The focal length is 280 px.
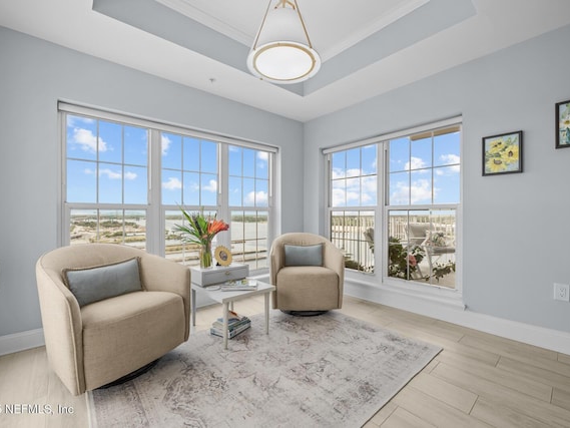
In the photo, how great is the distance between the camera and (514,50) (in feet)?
8.16

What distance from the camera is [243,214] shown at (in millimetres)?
3950

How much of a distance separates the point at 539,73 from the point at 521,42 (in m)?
0.33

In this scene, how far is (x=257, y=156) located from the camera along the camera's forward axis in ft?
13.5

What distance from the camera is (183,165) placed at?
3.37 metres

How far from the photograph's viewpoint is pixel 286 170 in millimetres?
4285

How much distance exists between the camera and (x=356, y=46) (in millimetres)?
2936

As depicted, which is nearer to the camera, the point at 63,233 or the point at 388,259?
the point at 63,233

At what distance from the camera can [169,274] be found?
87.4 inches

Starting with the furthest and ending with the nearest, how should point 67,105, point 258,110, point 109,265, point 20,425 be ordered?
point 258,110, point 67,105, point 109,265, point 20,425

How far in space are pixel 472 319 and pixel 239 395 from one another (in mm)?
2322

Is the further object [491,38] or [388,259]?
[388,259]

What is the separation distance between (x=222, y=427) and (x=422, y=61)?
3.33 metres

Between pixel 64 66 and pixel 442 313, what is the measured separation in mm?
4315

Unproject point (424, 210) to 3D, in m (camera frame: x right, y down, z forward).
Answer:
(1.59, -0.03, 3.21)

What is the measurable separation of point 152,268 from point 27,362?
1095 millimetres

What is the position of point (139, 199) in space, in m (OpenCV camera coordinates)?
(-1.58, -0.15, 3.06)

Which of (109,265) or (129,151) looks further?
(129,151)

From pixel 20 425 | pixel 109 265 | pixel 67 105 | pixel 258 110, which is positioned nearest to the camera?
pixel 20 425

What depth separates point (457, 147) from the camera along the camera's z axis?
2966mm

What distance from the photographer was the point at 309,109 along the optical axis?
397 cm

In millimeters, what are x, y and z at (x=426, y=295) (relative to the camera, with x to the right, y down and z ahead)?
(1574, 905, 3134)

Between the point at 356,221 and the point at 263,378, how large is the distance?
8.40 feet
